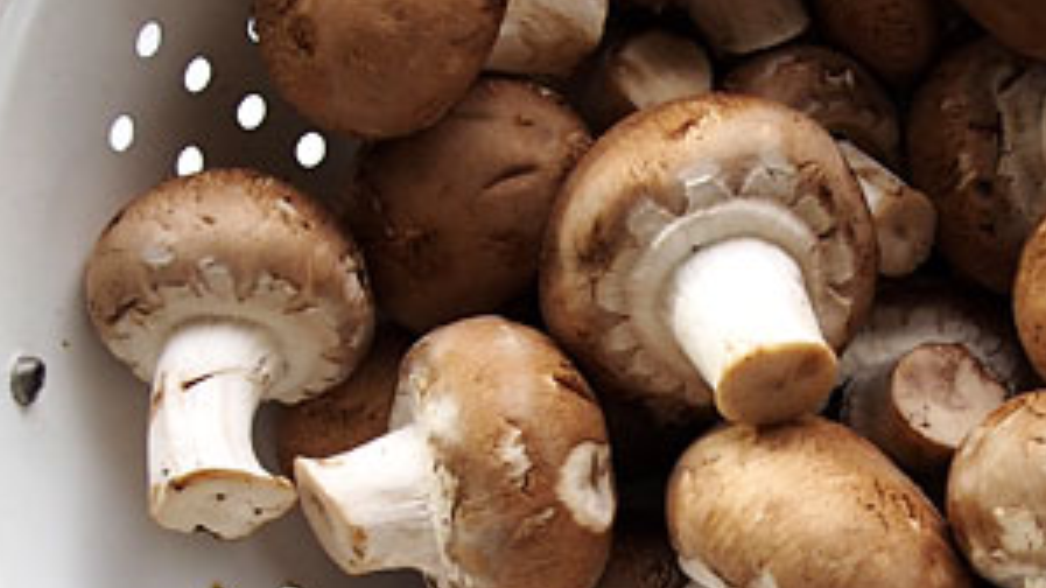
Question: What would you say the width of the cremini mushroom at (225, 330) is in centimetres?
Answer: That'd be about 3.8 cm.

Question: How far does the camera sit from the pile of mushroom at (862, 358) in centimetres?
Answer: 61.2 cm or so.

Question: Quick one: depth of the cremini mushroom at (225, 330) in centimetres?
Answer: It's roughly 57.7 cm from the lens.

